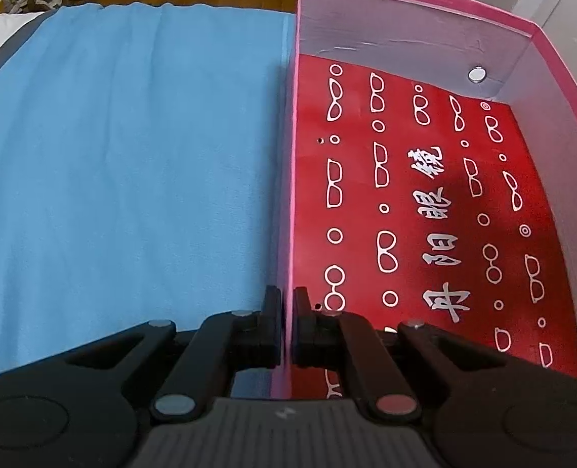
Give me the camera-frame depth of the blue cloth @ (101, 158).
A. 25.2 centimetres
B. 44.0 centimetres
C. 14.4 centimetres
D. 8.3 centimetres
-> A. 25.2 centimetres
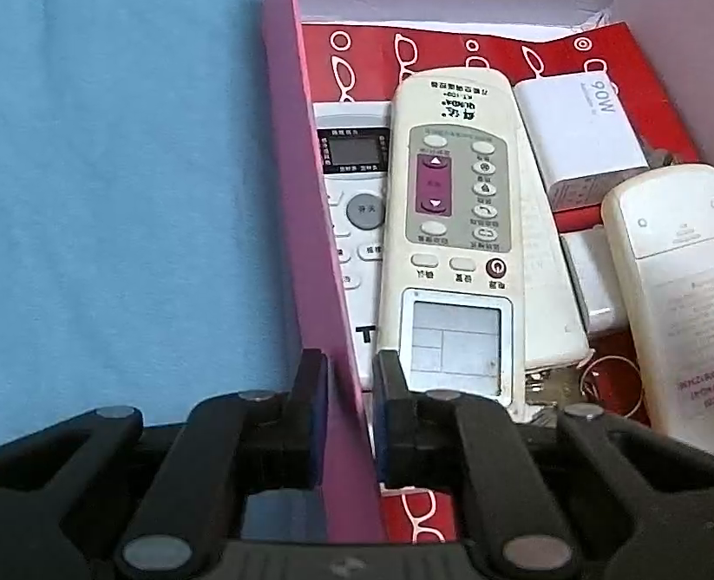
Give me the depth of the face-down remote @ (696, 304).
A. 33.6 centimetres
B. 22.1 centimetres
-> B. 22.1 centimetres
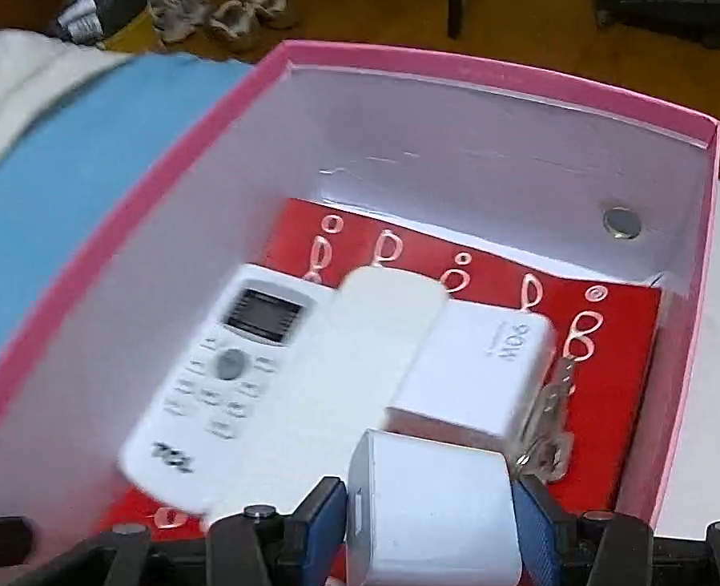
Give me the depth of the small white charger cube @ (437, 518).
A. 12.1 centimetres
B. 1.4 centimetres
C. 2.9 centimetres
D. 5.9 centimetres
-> A. 12.1 centimetres
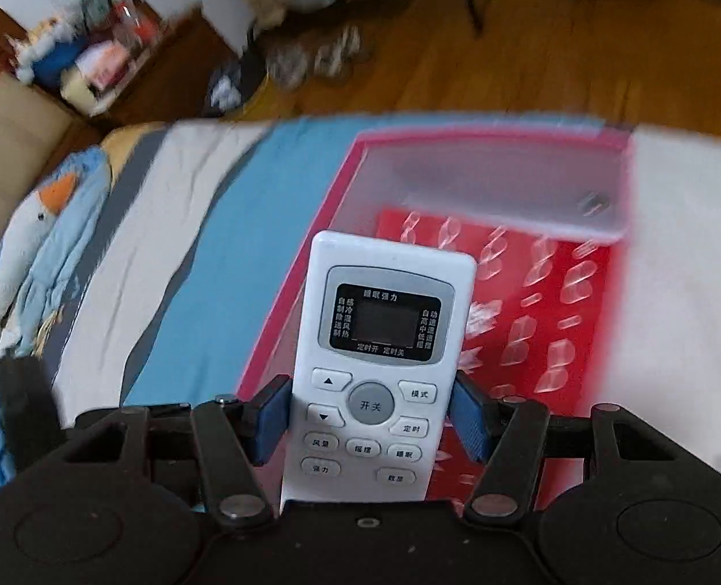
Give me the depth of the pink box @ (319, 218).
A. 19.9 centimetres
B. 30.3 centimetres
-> B. 30.3 centimetres
